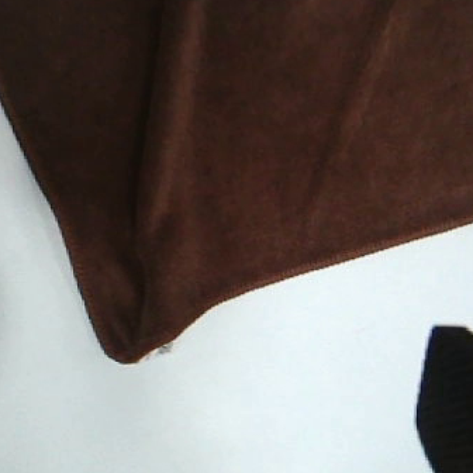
**Question:** Measure the gap from the fingertips to the towel @ (314, 87).
**Answer:** About 24 cm.

